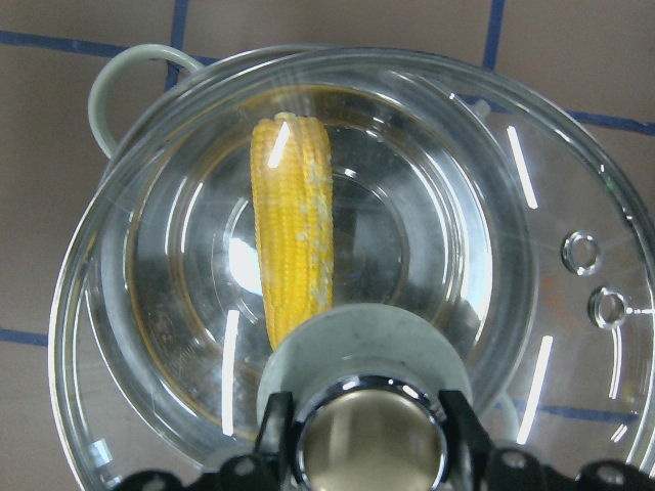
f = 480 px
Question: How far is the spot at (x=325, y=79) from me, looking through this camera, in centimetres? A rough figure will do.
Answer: Estimated at 20 cm.

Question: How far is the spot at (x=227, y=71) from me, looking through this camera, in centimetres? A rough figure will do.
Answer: Estimated at 19 cm.

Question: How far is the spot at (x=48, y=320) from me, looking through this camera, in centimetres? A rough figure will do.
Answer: Estimated at 39 cm.

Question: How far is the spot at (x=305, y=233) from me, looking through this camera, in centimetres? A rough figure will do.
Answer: Estimated at 29 cm.

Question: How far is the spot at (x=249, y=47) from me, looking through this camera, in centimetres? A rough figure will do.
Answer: Estimated at 37 cm.

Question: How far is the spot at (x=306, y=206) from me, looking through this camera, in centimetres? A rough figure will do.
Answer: Estimated at 28 cm.

